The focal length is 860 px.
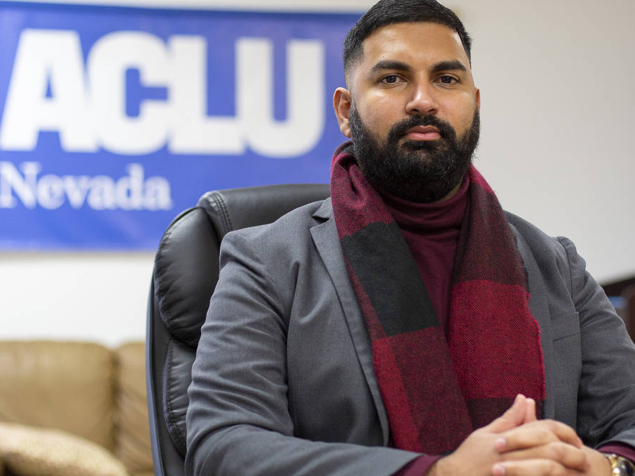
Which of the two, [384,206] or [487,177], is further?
[487,177]

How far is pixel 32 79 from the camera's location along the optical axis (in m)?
3.73

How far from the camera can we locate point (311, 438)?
1.32 meters

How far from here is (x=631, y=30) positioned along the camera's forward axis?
403 centimetres

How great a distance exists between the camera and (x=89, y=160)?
3.75 meters

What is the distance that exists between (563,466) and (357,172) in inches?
28.3

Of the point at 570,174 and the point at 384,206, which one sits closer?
the point at 384,206

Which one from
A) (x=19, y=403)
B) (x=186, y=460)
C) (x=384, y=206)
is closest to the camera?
(x=186, y=460)

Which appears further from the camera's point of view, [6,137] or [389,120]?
[6,137]

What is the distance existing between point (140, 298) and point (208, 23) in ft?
4.12

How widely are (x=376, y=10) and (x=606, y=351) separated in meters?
0.73

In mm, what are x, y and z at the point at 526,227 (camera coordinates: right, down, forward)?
(384, -20, 1576)

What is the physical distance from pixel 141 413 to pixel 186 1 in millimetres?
1818

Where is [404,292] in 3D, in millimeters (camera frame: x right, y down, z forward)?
(138, 87, 1363)

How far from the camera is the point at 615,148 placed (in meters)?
4.02

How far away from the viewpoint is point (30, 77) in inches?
147

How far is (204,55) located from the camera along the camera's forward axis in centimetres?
382

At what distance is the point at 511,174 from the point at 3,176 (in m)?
2.25

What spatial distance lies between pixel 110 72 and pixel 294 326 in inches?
107

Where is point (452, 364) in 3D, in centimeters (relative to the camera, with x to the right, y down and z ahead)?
(21, 20, 133)

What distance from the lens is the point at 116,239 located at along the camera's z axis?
149 inches

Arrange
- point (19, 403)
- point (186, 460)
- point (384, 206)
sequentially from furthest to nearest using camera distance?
point (19, 403) → point (384, 206) → point (186, 460)

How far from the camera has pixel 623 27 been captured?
13.2ft
